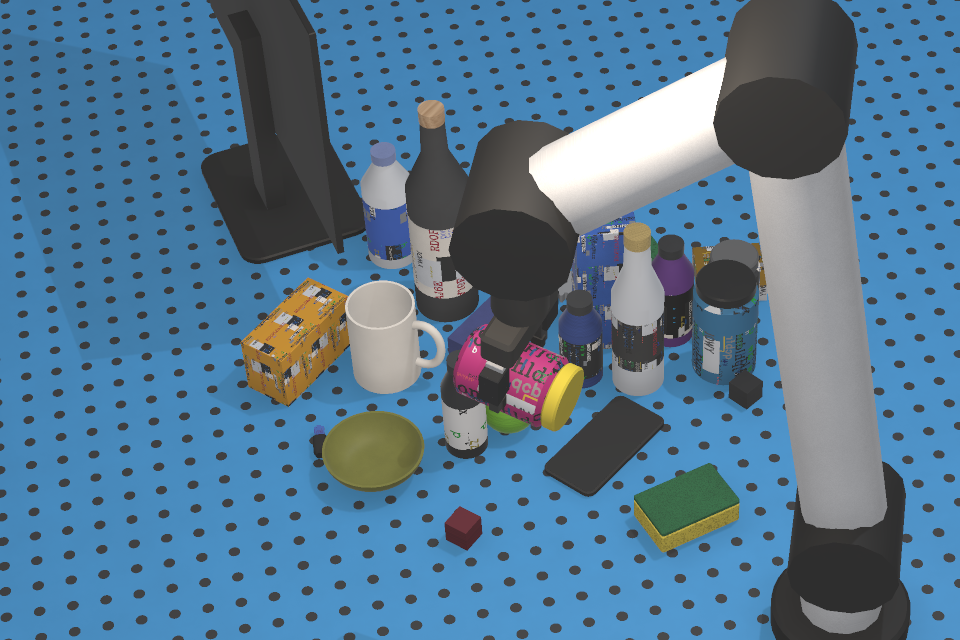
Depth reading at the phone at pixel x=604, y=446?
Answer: 8.5 feet
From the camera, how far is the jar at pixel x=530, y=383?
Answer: 7.2 feet
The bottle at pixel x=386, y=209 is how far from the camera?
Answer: 9.1 feet
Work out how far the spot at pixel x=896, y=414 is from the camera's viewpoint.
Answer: 8.6 feet
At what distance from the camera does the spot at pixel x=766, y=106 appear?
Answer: 6.1 feet
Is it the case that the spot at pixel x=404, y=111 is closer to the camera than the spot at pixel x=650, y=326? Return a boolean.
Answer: False
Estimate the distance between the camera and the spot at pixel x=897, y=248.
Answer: 9.2 feet
